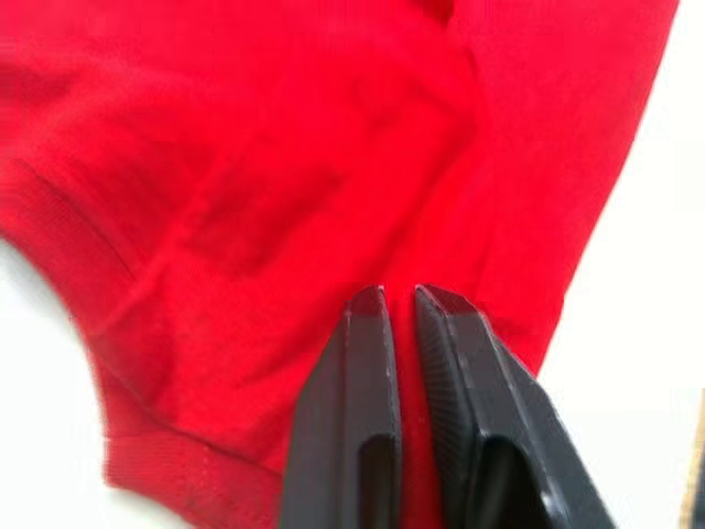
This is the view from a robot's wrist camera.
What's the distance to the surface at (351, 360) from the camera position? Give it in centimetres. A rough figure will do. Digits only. 7
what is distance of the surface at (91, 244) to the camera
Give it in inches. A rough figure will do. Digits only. 4
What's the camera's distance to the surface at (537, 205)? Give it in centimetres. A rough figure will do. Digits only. 11
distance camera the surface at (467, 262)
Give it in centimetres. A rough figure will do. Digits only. 10
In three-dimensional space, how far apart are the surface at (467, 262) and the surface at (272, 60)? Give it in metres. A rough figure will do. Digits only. 0.07
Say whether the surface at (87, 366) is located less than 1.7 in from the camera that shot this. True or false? false
